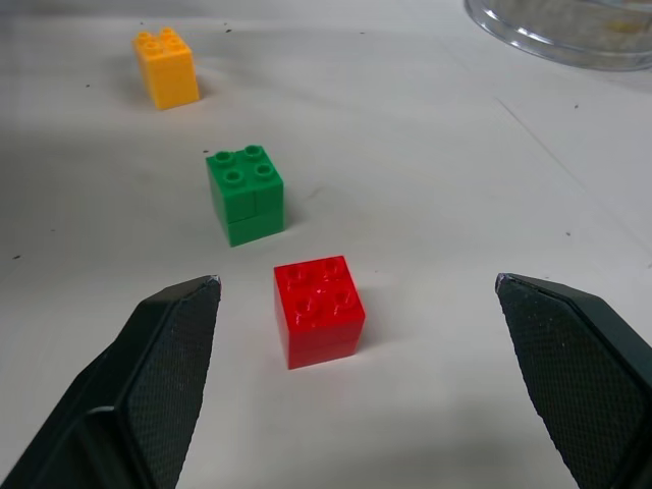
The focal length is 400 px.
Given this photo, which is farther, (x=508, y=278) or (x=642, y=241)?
(x=642, y=241)

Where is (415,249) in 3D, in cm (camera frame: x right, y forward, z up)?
(4.9, 20.8, -0.3)

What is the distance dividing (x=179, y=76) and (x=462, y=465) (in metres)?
0.258

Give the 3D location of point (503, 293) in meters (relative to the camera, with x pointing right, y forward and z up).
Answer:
(0.047, 0.102, -0.013)

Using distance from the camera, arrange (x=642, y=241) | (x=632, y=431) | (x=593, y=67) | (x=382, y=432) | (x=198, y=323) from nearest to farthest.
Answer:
(x=632, y=431)
(x=198, y=323)
(x=382, y=432)
(x=642, y=241)
(x=593, y=67)

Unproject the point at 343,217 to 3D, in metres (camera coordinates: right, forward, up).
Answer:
(0.012, 0.218, 0.014)

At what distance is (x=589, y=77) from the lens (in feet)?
1.121

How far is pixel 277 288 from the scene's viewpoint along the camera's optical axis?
0.154 m

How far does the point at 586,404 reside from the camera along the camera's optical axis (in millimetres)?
69

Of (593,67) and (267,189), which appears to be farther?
(593,67)

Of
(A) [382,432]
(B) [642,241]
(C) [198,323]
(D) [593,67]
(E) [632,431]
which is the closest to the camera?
(E) [632,431]

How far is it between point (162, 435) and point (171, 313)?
21 millimetres

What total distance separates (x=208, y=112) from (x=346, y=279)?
0.171 m

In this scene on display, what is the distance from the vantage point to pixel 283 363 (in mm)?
163

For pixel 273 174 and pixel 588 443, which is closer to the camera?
pixel 588 443

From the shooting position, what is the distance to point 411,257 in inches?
8.03

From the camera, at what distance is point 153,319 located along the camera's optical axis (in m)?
0.071

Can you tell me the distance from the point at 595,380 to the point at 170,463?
0.074 meters

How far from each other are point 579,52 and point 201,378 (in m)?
0.433

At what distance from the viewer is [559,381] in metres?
0.076

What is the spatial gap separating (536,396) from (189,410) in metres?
0.072

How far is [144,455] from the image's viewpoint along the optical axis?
0.061 m

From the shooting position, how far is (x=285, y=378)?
0.159m
